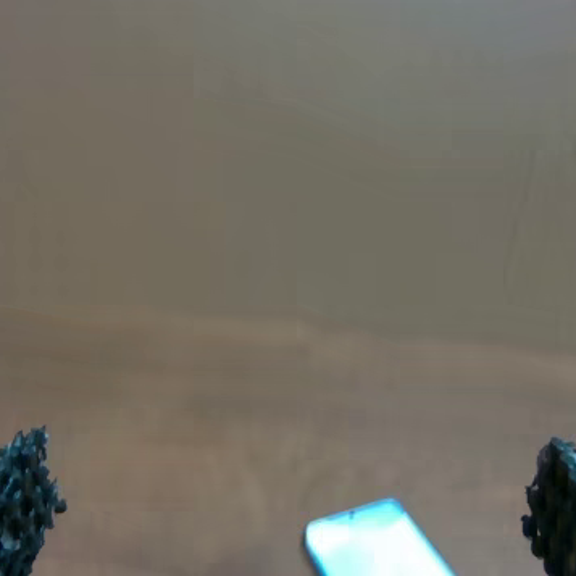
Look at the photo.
how much further forward from the jaw tips to the phone
No need to be exact.

16 centimetres.

What left/right and up/down correction puts the phone dead ahead of the jaws? No need to be exact.

5 centimetres right / 23 centimetres down.

